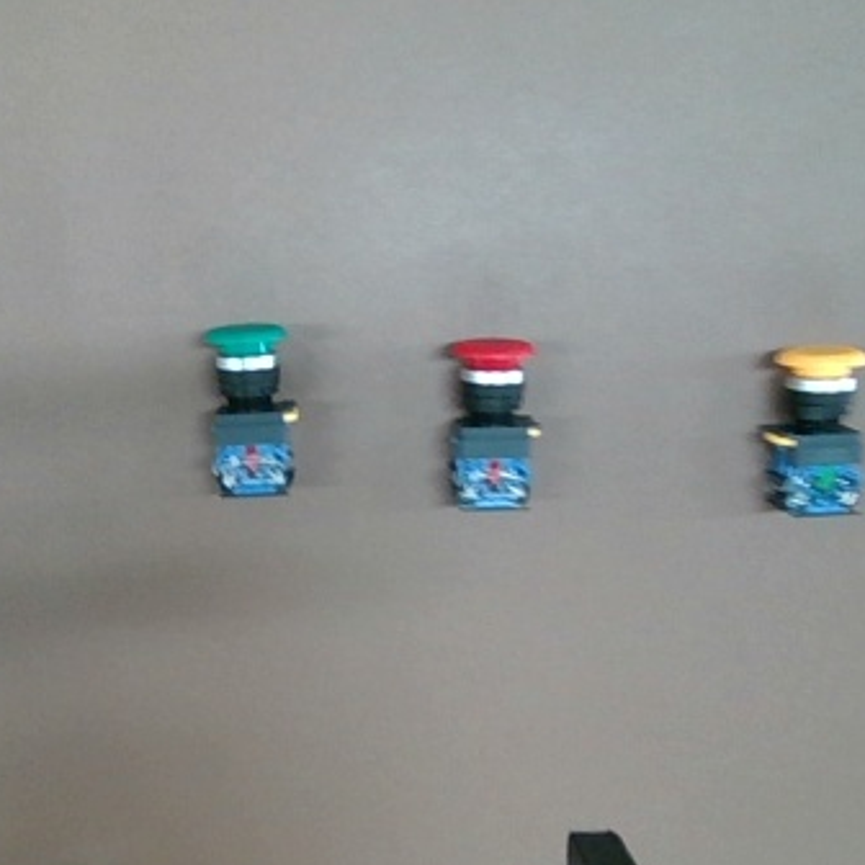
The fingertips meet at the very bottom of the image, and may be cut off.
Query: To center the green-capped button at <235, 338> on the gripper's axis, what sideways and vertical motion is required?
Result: left 3.3 cm / up 9.4 cm
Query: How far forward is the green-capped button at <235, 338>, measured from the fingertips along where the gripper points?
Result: roughly 29.4 cm
